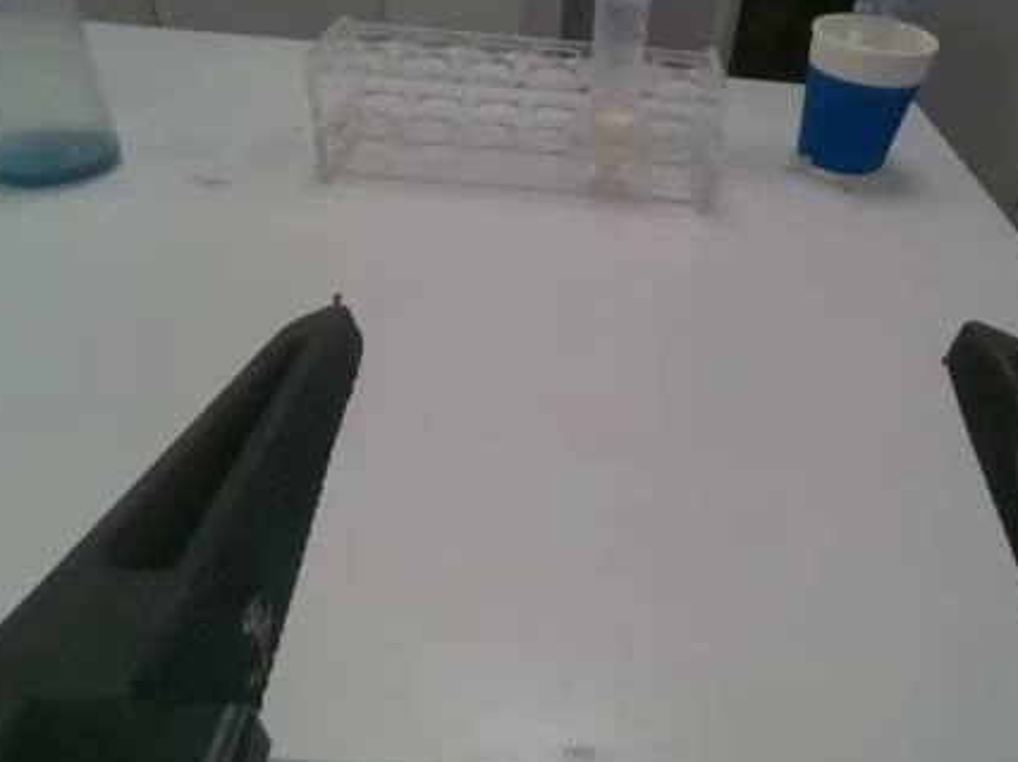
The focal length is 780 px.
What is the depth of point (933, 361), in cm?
37.7
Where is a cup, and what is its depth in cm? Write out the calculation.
Position in the image: (873, 53)
Opposite edges: (857, 172), (877, 18)
Apparent size = √((877 − 857)² + (172 − 18)²) = 155 px
Physical size ≈ 9.6 cm
Distance = focal length × physical size / apparent size = 780 × 9.6 / 155 = 48.3 cm
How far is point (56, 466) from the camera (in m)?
0.29
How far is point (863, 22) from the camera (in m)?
0.49
